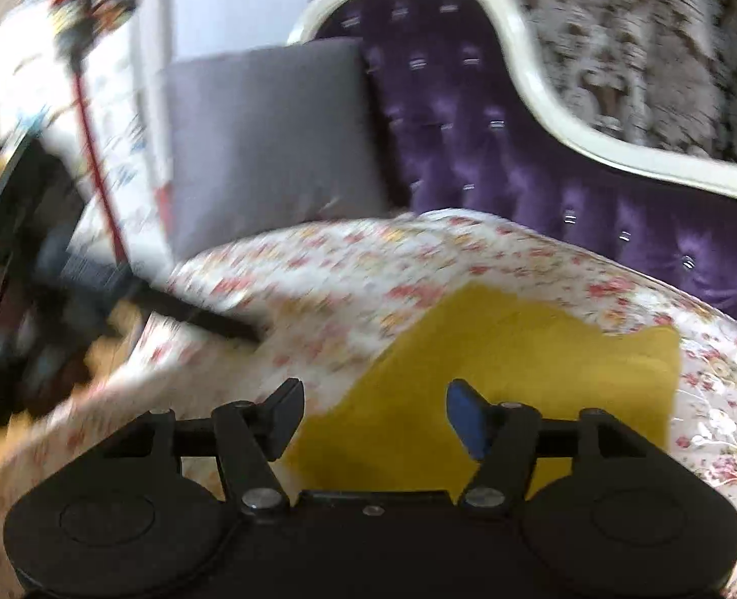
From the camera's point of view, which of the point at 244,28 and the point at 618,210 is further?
the point at 244,28

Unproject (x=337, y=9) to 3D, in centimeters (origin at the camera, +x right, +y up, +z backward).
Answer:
(-6.7, 61.0, -61.9)

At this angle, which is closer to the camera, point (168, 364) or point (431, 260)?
point (168, 364)

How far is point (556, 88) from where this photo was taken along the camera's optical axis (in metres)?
0.481

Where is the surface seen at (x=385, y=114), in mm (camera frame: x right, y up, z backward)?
(33, 355, -664)

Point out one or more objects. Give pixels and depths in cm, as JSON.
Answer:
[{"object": "garment", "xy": [513, 363], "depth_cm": 28.2}, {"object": "grey cushion", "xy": [270, 135], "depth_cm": 53.8}]

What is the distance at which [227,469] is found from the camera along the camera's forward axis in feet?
0.200

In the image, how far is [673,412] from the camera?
217 millimetres

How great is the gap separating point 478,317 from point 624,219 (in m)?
0.279

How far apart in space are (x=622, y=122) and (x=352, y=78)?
1.486 ft

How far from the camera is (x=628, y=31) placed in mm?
341

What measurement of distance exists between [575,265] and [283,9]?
0.835 meters

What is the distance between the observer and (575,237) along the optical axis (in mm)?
487

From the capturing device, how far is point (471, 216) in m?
0.588

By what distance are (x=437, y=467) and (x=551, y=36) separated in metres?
0.610

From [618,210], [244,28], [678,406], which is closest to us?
[678,406]

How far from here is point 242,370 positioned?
0.300m

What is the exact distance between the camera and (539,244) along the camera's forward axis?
0.469 m
